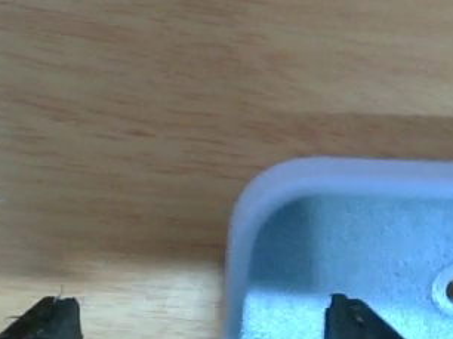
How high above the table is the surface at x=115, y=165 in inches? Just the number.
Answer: 0.0
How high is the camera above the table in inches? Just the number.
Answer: 3.8
